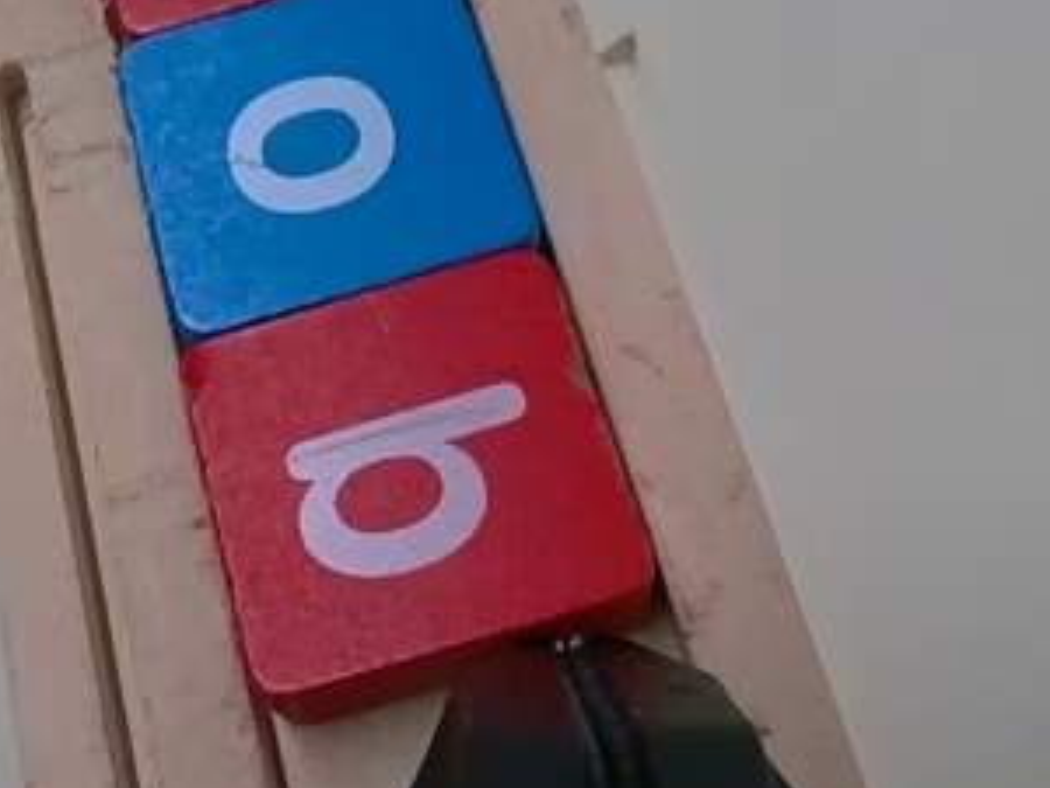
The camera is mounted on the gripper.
1. I'm about to grab the small blue tile. How wide is it, in cm? Answer in a sentence.
Measured across, the small blue tile comes to 3.1 centimeters.
